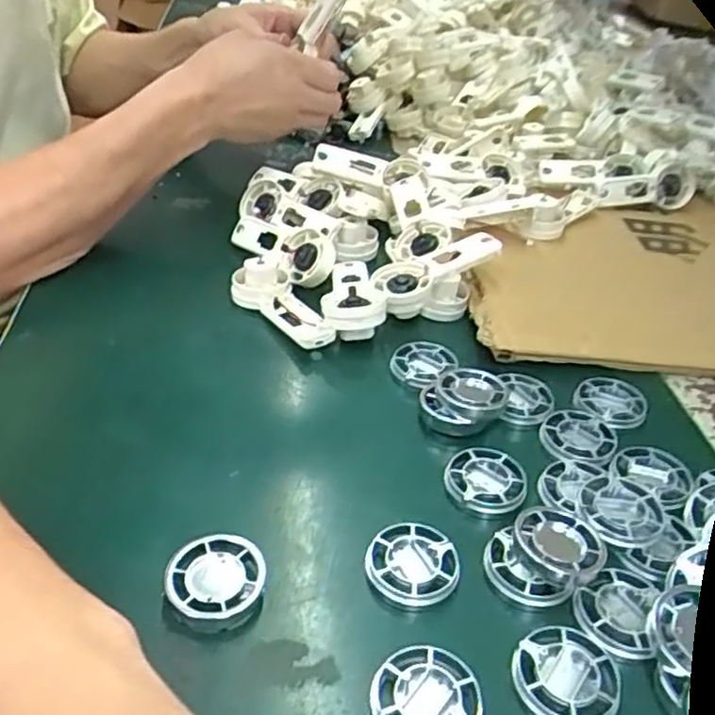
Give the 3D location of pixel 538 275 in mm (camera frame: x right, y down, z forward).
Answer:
(135, -61, 532)

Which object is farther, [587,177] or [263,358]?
[587,177]

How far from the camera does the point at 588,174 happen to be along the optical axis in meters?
0.619

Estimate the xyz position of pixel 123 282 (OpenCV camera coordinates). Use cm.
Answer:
(-16.9, -5.4, 51.2)

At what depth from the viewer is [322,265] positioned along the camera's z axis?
0.495 meters

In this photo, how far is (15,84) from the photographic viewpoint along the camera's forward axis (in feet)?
1.918

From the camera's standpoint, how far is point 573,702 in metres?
0.259

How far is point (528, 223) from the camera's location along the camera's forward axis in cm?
54.6

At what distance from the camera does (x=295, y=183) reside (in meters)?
0.579

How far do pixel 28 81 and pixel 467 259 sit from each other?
0.417 meters

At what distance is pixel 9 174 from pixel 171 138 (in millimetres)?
112

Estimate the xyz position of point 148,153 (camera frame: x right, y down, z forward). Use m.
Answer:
(-0.146, -0.143, 0.497)

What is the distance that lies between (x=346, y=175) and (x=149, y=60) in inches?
11.02

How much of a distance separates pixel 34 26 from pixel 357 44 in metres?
0.353

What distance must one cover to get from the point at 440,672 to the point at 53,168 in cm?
39.4

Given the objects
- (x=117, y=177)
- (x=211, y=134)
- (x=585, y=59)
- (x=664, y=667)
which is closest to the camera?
(x=664, y=667)

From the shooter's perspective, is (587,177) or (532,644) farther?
(587,177)

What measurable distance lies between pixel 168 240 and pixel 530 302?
0.285 m

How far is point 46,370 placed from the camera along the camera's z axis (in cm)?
42.8

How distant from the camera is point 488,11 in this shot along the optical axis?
910 mm

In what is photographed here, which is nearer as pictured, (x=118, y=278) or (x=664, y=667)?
(x=664, y=667)

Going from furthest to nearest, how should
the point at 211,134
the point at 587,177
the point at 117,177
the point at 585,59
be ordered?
the point at 585,59 > the point at 587,177 > the point at 211,134 > the point at 117,177

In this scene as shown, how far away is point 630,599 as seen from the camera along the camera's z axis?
0.301 metres
